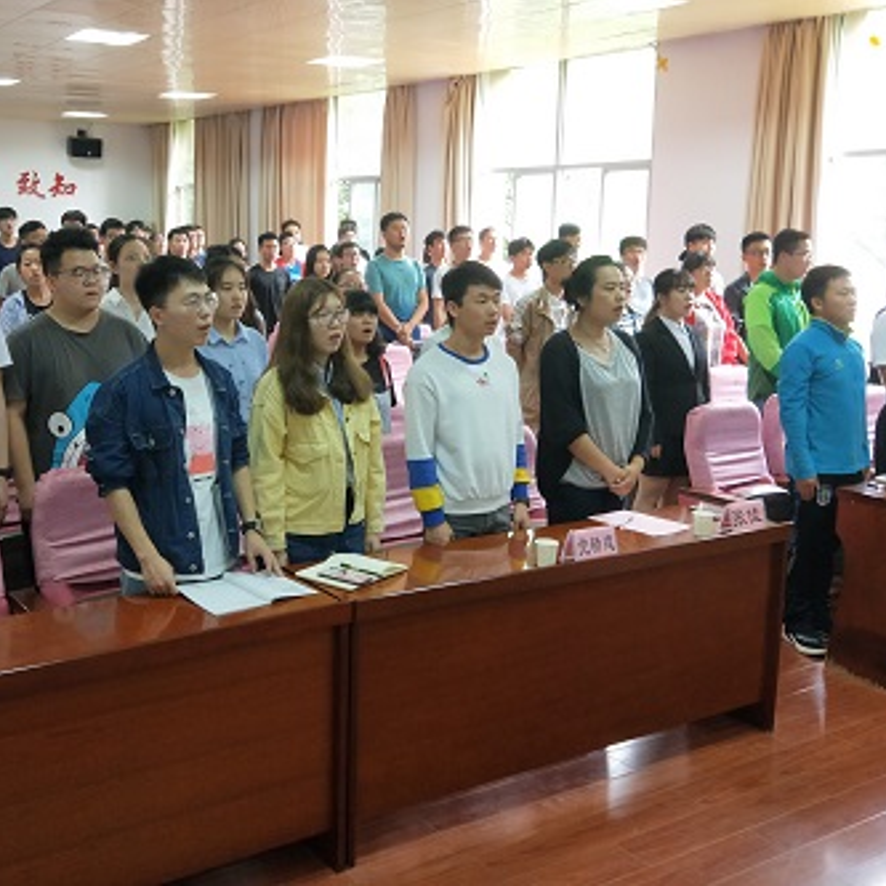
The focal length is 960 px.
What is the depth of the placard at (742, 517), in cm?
326.4
